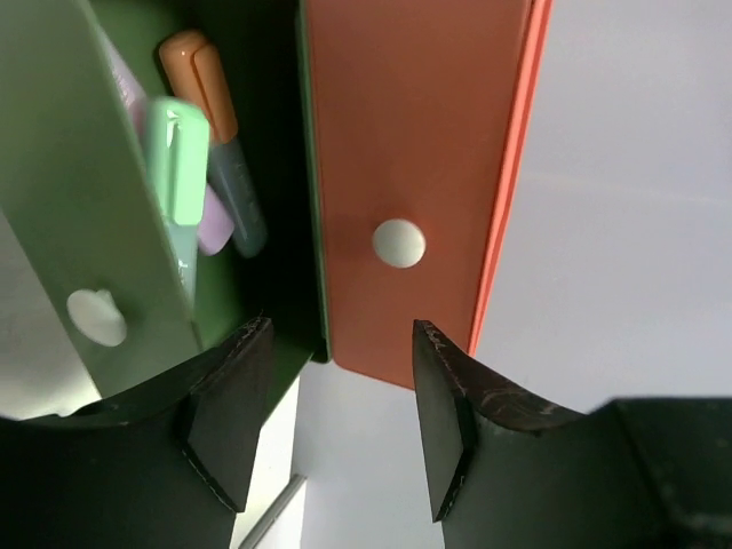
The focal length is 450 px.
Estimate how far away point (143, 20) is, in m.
0.171
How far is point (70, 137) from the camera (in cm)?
10.8
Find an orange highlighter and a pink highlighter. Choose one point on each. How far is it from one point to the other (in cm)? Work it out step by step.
Orange highlighter: pixel (191, 63), depth ≈ 18.2 cm
Pink highlighter: pixel (217, 225), depth ≈ 21.2 cm
Offset in the image plane ≈ 6.3 cm
Depth offset = 21.2 - 18.2 = 3.0 cm
Total distance = √(offset in the image plane² + depth offset²) = √(6.3² + 3.0²) = 7.0 cm
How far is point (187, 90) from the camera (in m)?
0.187
